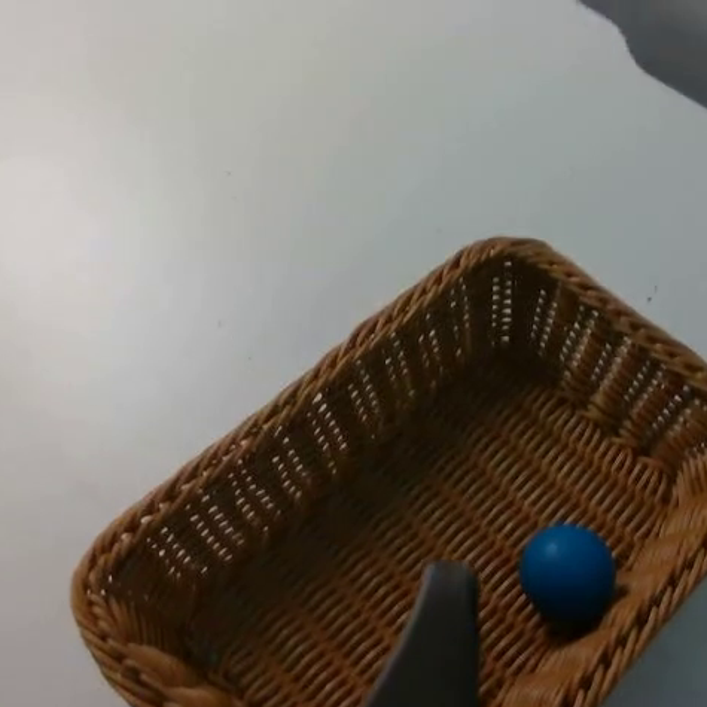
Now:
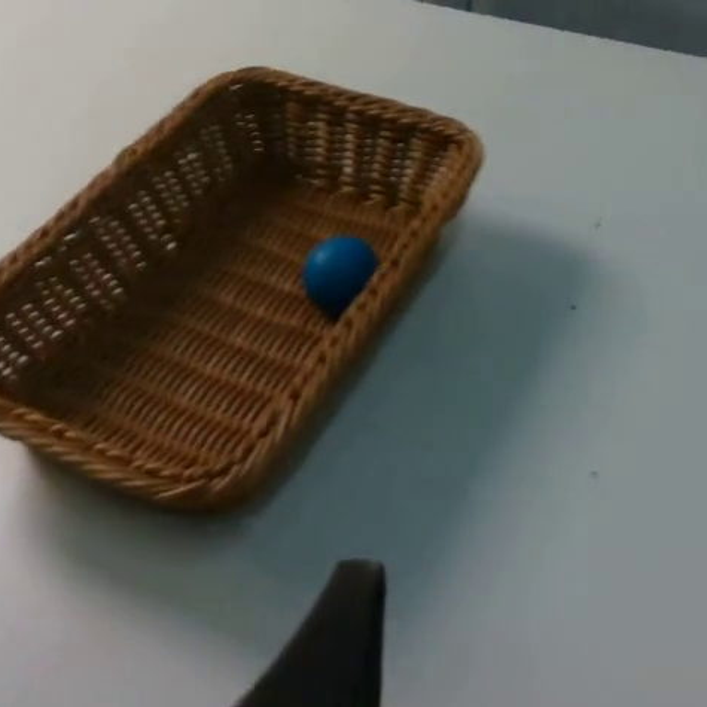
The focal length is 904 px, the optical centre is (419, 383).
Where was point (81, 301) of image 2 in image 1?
[272, 500]
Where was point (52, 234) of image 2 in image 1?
[261, 433]
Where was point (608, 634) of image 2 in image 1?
out of view
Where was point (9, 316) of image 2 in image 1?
[194, 518]
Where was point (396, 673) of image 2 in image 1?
out of view
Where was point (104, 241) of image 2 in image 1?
[314, 434]
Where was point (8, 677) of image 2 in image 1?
out of view
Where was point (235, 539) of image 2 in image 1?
out of view
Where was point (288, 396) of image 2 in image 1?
out of view
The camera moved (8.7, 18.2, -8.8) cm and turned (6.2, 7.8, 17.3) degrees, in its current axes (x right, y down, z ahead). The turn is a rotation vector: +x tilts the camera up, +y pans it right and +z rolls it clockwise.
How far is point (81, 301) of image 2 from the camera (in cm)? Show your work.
In image 1: (272, 500)
Lens distortion: small
With the camera's turn undone = (272, 500) rotated by (-6.2, -7.8, -17.3) degrees = (198, 665)
Parallax in y = 665 - 301 = 364 px
Pixels from centre = 665 - 383 = 282 px
Depth = (focal length * move down - pixels from centre * move ahead) / parallax = (904 * 18.2 - 282 * (-8.8)) / 364 = (16452.8 - (-2481.6)) / 364 = 18934.4 / 364 = 52.0 cm
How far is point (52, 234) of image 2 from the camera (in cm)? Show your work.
In image 1: (261, 433)
Lens distortion: small
With the camera's turn undone = (261, 433) rotated by (-6.2, -7.8, -17.3) degrees = (167, 600)
Parallax in y = 600 - 234 = 366 px
Pixels from centre = 600 - 383 = 217 px
Depth = (focal length * move down - pixels from centre * move ahead) / parallax = (904 * 18.2 - 217 * (-8.8)) / 366 = (16452.8 - (-1909.6)) / 366 = 18362.4 / 366 = 50.2 cm
